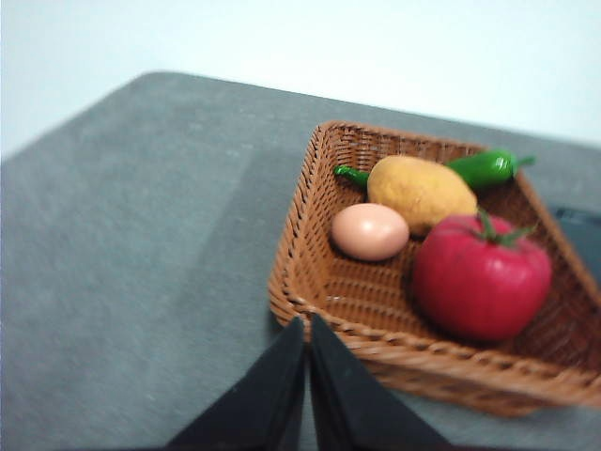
(1) The green pepper, left of the hand or right of it?
Solution: right
(2) How far is the egg laterally from where the fingertips are?
Solution: right by 4.4 cm
(3) how far from the orange round fruit are the gripper tips right now
Solution: approximately 23.7 cm
(4) Is the tomato positioned to the left or right of the gripper in this frame?
Solution: right
(5) Robot self-check: advance 20 cm in gripper direction; still short of the green pepper? Yes or no?
Solution: yes
(6) What is the depth value of the tomato?
Solution: approximately 24.2 cm
